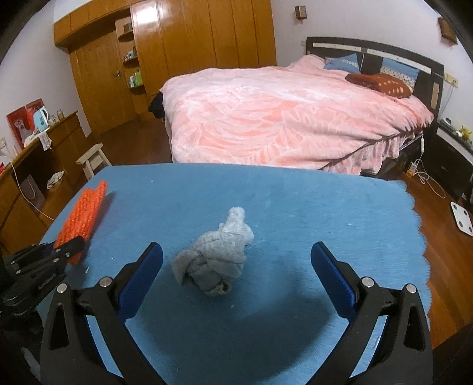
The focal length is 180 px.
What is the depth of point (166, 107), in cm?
56.8
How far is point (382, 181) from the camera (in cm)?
20.8
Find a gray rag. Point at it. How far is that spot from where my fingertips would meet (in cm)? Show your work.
Where the fingertips would meet: at (238, 244), depth ≈ 12.9 cm
Gray rag: at (215, 261), depth ≈ 11.5 cm
Forward = object depth − fingertip depth = 11.5 − 12.9 = -1.4 cm
Right of the fingertips ≈ -1.5 cm
Down from the fingertips ≈ 0.8 cm
Distance = √(forward² + right² + down²) = √((-1.4)² + (-1.5)² + 0.8²) = 2.2 cm
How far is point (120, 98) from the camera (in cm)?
234.7
